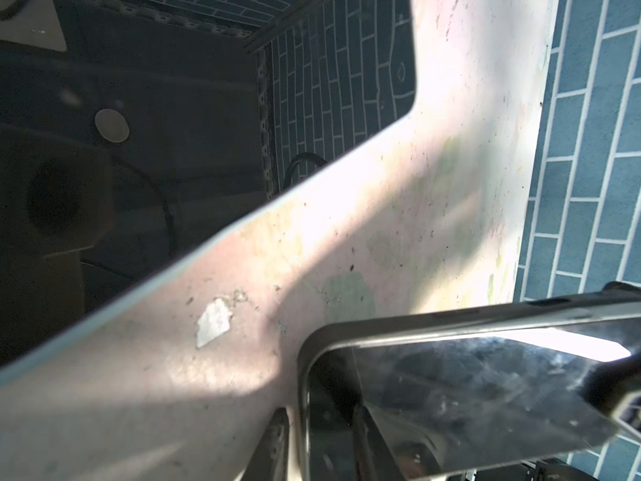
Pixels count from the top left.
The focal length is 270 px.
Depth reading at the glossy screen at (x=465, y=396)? about 9.6 centimeters
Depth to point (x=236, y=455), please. about 8.1 centimeters
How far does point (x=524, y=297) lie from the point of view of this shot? about 55.1 centimeters
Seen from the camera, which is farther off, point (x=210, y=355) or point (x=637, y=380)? point (x=637, y=380)
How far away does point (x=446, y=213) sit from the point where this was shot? about 19.0 centimeters
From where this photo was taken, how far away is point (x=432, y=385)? about 9.1 centimeters
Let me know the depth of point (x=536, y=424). about 10.8 centimeters
